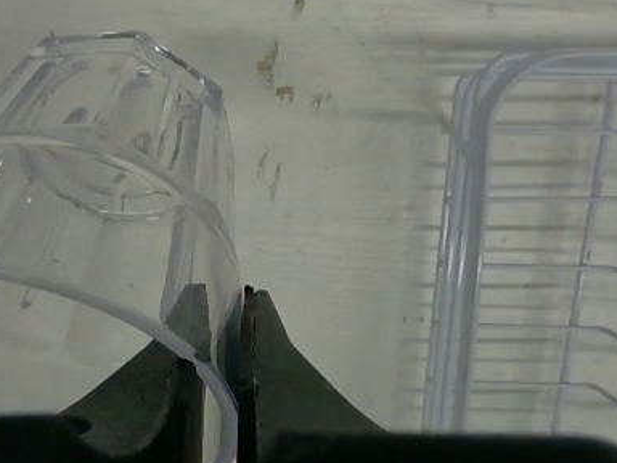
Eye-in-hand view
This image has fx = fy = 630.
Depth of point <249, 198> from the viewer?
28.8 cm
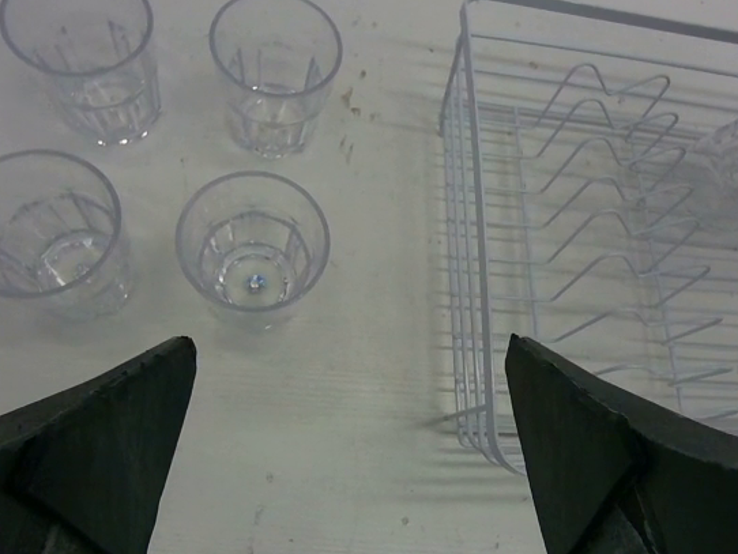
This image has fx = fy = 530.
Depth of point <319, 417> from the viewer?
35.3 cm
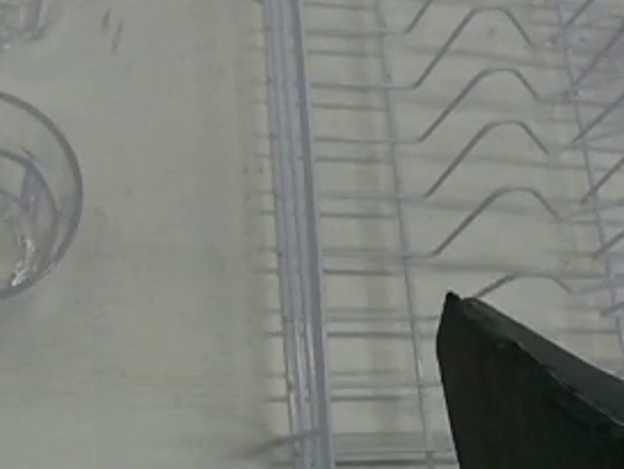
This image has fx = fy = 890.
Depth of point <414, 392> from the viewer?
43.8 cm
